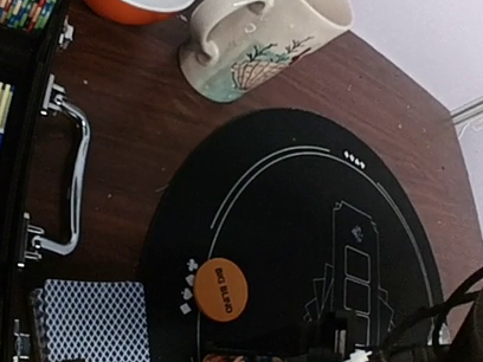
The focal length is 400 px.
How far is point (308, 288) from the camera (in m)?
0.35
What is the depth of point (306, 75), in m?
0.47
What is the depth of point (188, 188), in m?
0.31
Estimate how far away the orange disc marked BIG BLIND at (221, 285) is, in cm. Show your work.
Physical size ≈ 4.7 cm
Edges: (221, 258), (221, 321)
Apparent size = 321 - 258 = 63 px
Distance = focal length × physical size / apparent size = 400 × 4.7 / 63 = 29.8 cm
